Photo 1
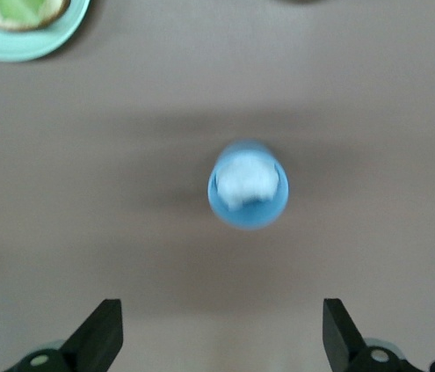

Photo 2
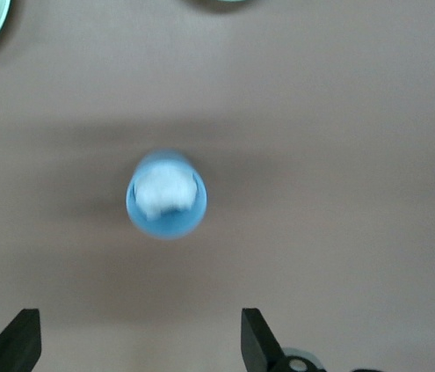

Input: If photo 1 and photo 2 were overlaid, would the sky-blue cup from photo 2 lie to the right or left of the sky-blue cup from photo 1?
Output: left
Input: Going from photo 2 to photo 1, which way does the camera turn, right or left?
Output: left
